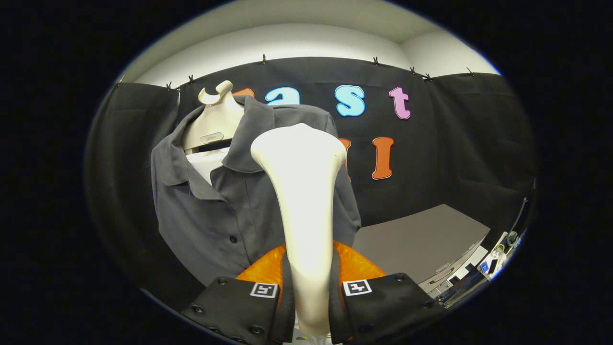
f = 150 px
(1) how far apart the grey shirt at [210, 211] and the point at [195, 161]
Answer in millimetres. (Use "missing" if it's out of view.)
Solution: 106 millimetres.
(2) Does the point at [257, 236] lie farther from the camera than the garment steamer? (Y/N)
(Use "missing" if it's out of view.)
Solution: Y.
